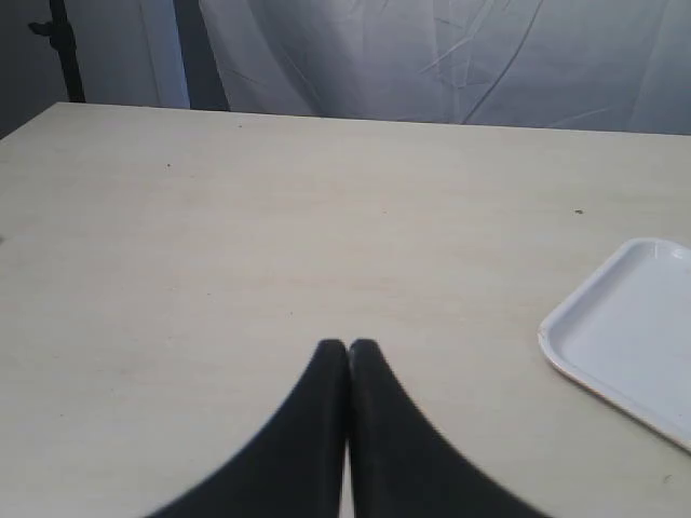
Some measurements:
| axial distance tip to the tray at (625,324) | 8.8 inches |
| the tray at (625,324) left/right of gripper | right |
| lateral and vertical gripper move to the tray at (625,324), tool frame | right 7.6 inches and down 4.5 inches |
